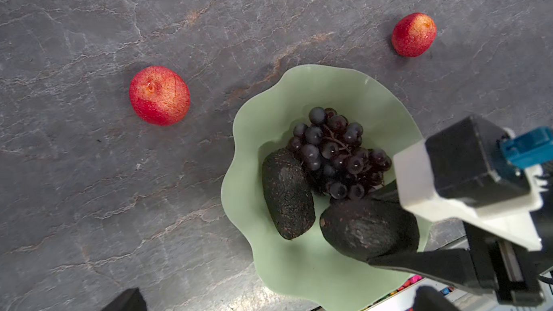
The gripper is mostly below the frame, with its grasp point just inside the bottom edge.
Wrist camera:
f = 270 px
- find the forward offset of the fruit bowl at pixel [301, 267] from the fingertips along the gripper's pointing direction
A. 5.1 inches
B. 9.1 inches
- A
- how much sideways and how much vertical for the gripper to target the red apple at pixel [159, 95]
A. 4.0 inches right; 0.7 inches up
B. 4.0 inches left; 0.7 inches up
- B
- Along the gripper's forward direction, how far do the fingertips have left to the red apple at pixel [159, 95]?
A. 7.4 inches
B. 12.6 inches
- A
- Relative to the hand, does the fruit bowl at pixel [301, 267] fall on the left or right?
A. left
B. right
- B
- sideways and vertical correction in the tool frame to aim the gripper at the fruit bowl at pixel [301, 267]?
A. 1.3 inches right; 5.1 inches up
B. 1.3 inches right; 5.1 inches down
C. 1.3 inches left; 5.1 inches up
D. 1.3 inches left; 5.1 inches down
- B
